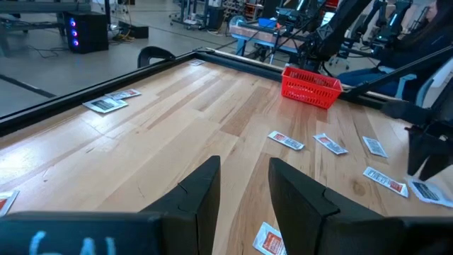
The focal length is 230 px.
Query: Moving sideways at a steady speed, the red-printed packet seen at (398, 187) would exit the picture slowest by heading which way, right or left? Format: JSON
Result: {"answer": "left"}
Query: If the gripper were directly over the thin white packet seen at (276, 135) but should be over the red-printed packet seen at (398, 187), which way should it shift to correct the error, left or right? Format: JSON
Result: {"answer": "right"}
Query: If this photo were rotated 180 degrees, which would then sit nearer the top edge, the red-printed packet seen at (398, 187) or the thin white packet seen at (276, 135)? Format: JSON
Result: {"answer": "the red-printed packet"}
